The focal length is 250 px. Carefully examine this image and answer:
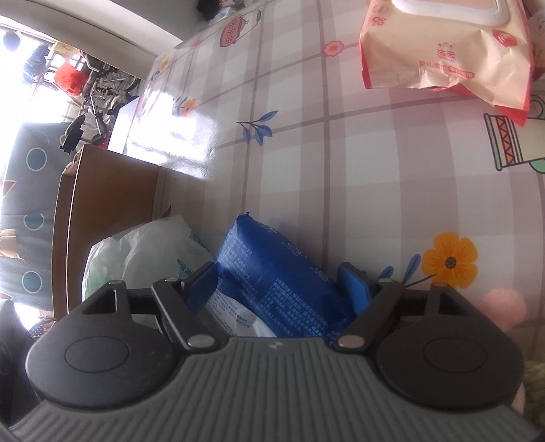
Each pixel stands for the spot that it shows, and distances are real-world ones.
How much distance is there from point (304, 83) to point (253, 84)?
0.07 metres

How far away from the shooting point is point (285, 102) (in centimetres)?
21.5

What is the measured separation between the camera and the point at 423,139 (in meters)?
0.14

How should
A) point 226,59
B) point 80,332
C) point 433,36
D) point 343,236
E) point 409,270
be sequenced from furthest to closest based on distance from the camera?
point 226,59 → point 343,236 → point 409,270 → point 433,36 → point 80,332

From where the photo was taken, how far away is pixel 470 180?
12.0 cm

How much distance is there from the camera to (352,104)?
0.576 ft

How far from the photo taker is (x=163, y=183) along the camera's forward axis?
318 millimetres

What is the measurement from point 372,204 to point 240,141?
14.1cm

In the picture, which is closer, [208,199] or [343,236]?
[343,236]

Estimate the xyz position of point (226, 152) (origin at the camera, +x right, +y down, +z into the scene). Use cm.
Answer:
(-5.1, -5.6, 24.9)

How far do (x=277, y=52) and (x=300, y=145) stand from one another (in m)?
0.12

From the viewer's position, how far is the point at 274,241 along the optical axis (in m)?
0.14

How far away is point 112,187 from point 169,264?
165 mm

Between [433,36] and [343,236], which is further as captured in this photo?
[343,236]

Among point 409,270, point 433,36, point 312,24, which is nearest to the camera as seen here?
point 433,36

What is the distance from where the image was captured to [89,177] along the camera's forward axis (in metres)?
0.25

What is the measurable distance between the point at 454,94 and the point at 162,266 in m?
0.25

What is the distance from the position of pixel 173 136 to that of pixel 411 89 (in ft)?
0.97

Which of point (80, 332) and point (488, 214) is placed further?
point (488, 214)

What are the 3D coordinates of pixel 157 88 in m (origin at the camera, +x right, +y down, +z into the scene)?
(-0.227, -0.229, 0.412)

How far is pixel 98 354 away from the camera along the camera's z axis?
1.72 inches

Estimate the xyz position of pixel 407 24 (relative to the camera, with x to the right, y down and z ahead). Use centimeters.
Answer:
(7.4, -10.4, 10.2)

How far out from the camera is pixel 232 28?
297 mm
